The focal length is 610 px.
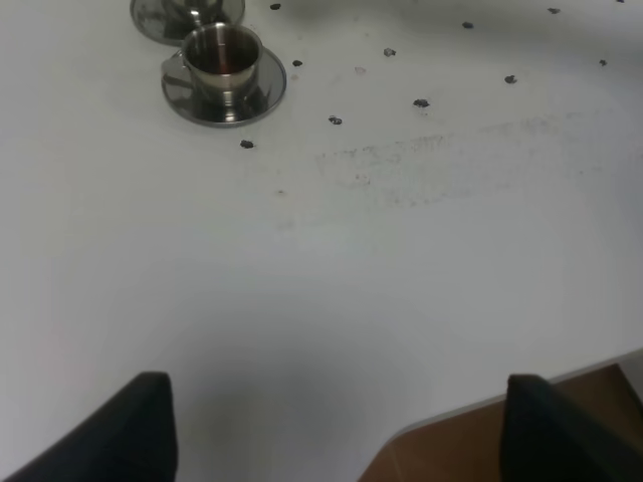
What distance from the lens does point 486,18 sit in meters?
0.537

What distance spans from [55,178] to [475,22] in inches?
14.38

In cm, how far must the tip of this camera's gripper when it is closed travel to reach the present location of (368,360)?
24.1

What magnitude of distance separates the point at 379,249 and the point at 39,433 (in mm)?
225

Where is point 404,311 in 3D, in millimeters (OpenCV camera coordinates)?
(48, 42, 380)

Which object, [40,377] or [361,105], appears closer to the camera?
[40,377]

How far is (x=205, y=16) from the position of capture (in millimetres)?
496

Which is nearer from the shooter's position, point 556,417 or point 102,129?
point 556,417

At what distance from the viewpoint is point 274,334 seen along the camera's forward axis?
36.7 cm

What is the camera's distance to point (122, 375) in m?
0.348

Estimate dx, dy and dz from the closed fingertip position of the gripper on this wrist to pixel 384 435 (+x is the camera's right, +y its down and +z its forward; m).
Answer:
(0.028, 0.075, 0.215)

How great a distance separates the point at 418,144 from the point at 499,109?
0.077 m

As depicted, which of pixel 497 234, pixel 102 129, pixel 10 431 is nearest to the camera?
pixel 10 431

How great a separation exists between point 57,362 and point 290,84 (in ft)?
0.867

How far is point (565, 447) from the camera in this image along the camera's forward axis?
0.310ft

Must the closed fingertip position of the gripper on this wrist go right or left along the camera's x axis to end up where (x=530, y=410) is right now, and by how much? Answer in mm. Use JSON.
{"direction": "right", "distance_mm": 32}

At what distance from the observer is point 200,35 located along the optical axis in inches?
17.76

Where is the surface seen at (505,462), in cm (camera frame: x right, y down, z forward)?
(3.5, 4.2, 12.0)

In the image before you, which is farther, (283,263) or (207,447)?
(283,263)

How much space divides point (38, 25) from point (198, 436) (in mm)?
367

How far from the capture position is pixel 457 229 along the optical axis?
415 mm

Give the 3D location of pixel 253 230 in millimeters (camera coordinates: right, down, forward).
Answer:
(-49, -10, 405)

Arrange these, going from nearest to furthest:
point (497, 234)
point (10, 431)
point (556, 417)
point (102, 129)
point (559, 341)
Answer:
point (556, 417), point (10, 431), point (559, 341), point (497, 234), point (102, 129)

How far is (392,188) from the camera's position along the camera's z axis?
43.1 cm

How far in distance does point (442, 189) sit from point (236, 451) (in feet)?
0.737

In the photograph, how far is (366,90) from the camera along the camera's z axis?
0.482 m

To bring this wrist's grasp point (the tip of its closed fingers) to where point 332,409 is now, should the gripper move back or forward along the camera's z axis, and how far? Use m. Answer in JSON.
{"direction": "forward", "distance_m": 0.221}
